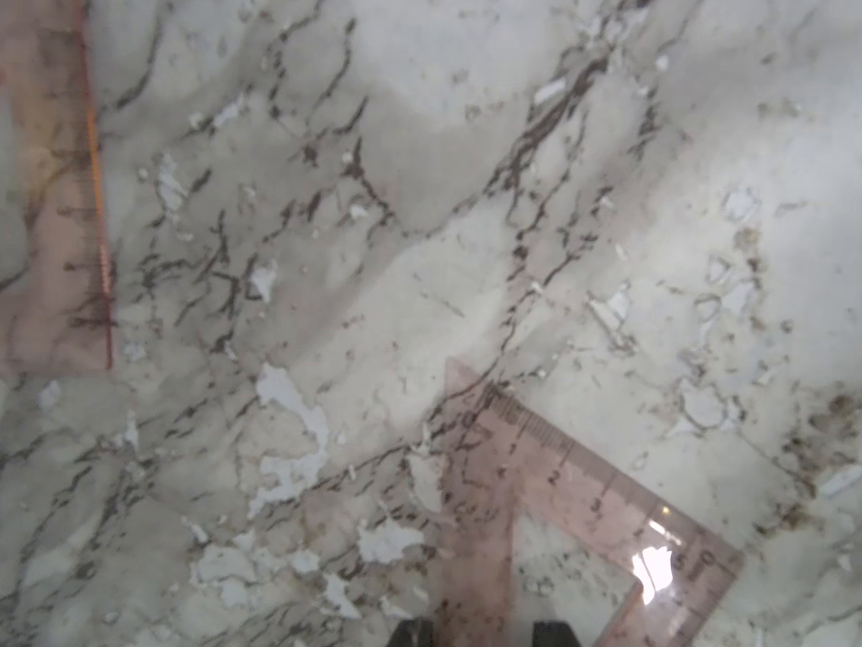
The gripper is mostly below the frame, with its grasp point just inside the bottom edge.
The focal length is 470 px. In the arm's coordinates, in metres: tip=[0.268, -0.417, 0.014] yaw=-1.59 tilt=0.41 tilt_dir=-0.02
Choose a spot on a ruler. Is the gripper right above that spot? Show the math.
Ruler: at (2, 35)
Spot straight below the gripper: (480, 633)
Offset right in the image ≈ -0.090 m
Offset up in the image ≈ 0.112 m
Image right, in the arm's axes = (cos(yaw), sin(yaw)) = (cos(-1.59), sin(-1.59)) = (-0.019, -1.000)
Image up, in the arm's axes = (-sin(yaw), cos(yaw)) = (1.000, -0.019)
Move = offset right × image right + offset up × image up = -0.090 × (-0.019, -1.000) + 0.112 × (1.000, -0.019) = (0.114, 0.088) m
Goal = tip + move = (0.268, -0.417) + (0.114, 0.088) = (0.382, -0.329) m
Distance to move = √(0.114² + 0.088²) = 0.144 m
Lined up (within 0.02 m)? 0.144 ≥ 0.02, so no
